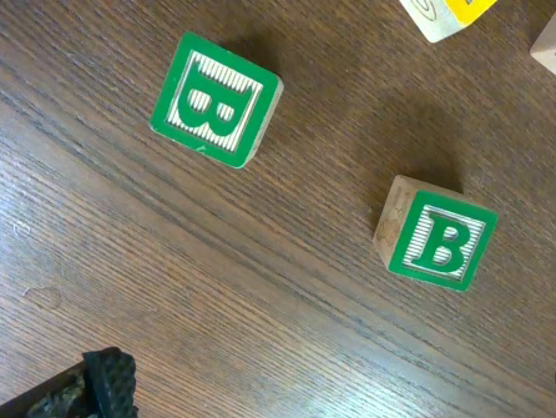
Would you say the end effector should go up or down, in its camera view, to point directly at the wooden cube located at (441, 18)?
up
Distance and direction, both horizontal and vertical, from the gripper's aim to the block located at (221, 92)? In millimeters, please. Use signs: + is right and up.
[-32, 55]
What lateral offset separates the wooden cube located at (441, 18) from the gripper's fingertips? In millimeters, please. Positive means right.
34
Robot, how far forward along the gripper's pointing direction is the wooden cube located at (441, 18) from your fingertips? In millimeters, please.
71
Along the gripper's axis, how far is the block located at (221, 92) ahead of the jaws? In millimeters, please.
52
